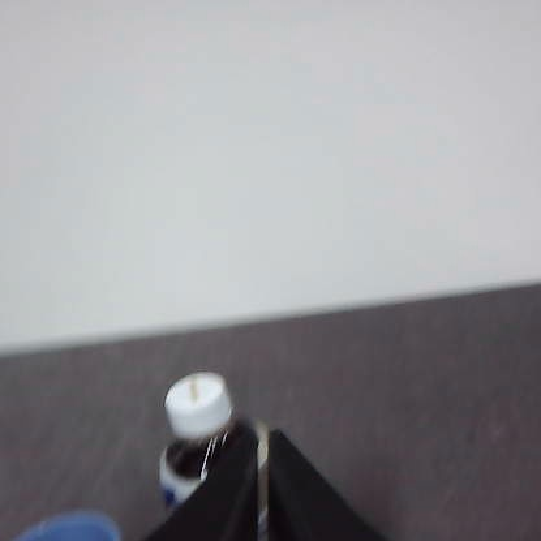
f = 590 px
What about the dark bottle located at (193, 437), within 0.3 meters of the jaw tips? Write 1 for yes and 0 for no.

1

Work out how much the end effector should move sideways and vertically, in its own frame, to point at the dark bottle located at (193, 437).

left by 0.032 meters / down by 0.083 meters

